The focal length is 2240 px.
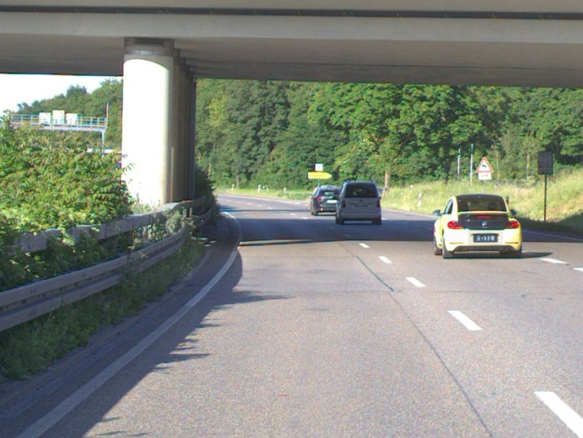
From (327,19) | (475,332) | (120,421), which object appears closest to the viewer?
(120,421)

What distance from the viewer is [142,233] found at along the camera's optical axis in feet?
98.7

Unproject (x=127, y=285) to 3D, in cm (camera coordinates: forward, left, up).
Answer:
(2714, 197, -80)

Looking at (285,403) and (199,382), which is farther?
(199,382)

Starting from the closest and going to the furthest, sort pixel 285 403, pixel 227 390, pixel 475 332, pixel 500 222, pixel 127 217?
pixel 285 403, pixel 227 390, pixel 475 332, pixel 127 217, pixel 500 222

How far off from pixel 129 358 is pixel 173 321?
18.9ft

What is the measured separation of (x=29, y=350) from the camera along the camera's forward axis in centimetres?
1819

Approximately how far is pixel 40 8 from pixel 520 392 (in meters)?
43.2

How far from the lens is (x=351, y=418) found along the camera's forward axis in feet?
49.2

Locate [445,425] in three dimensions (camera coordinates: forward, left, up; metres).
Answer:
(14.61, -1.00, -1.34)

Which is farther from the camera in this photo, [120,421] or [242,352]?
[242,352]

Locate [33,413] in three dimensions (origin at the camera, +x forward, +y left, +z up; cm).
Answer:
(1544, 177, -132)

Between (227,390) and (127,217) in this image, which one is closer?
(227,390)

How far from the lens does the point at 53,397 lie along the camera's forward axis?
654 inches

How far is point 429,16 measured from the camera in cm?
5440

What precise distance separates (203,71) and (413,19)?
614 inches

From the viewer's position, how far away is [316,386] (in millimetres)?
17360

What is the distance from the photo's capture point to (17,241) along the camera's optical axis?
1826 cm

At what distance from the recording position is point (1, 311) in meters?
17.0

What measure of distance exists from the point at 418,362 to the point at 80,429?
586 centimetres

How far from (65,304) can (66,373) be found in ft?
6.71

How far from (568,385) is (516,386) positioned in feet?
1.54

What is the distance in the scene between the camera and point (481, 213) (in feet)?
164
